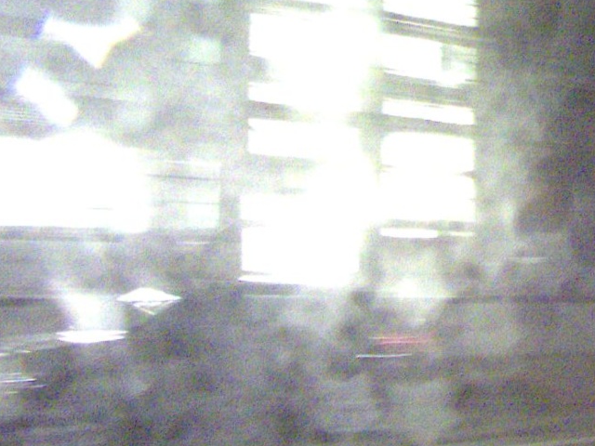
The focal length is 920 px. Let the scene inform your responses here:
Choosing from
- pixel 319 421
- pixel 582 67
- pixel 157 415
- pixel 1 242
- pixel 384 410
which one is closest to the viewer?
pixel 157 415

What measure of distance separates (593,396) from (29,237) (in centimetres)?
1420

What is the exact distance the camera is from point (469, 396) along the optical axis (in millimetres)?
10116

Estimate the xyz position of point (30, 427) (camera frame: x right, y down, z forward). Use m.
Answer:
(-2.00, 1.53, 7.61)

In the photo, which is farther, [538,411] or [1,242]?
[1,242]

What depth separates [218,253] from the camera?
18851mm

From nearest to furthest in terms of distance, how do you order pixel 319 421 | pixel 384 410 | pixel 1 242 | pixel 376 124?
pixel 384 410, pixel 319 421, pixel 376 124, pixel 1 242

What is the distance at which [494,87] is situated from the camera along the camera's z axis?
20.7 m

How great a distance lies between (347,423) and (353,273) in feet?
36.8

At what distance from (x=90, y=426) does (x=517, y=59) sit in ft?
19.9

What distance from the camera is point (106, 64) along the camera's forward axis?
70.2 feet

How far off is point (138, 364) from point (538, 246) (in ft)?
35.5

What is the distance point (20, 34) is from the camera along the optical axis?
68.4ft

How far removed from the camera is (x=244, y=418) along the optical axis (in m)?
8.18

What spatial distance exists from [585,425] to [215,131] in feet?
33.3

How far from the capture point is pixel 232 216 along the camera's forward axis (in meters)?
18.9

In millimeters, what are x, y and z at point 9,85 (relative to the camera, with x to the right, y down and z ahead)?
(-5403, -2530, 19525)

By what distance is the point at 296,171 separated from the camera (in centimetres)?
1929

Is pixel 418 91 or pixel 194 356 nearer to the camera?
pixel 194 356

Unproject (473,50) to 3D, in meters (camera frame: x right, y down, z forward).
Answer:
(1.97, -1.86, 10.16)

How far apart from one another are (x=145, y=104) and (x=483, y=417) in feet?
32.8

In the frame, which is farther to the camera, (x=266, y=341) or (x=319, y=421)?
(x=319, y=421)

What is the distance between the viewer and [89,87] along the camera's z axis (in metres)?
20.0
